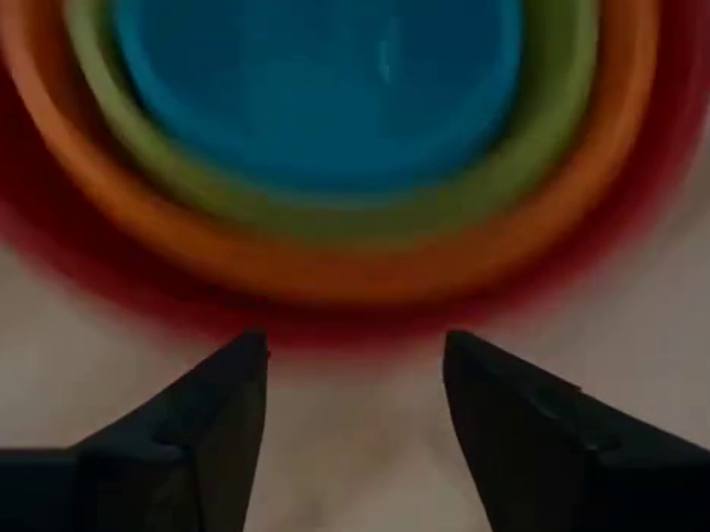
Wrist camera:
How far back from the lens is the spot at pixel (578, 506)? Around 6.1 centimetres
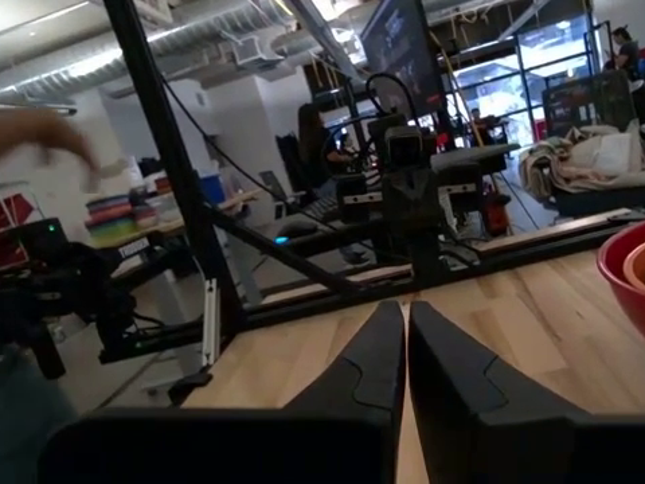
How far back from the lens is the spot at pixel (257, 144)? Around 469.6 centimetres
